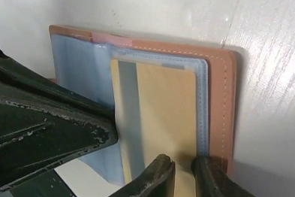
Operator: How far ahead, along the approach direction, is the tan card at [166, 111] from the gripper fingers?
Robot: 0.8 in
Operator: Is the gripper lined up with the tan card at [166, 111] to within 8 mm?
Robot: no
